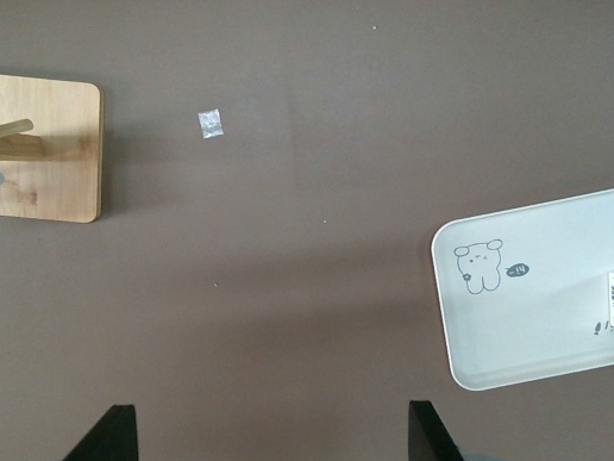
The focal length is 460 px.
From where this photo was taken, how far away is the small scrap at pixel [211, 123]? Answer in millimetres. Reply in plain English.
Maybe 539 millimetres.

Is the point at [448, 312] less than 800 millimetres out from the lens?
yep

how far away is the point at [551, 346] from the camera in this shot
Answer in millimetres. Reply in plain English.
About 573 millimetres from the camera.

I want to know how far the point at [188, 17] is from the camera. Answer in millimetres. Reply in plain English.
525 millimetres, roughly.

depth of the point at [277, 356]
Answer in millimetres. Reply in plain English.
Roughly 574 millimetres.

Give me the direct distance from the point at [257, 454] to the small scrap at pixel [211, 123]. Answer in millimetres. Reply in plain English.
My estimate is 421 millimetres.

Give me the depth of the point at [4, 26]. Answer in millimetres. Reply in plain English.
I'd estimate 523 millimetres.

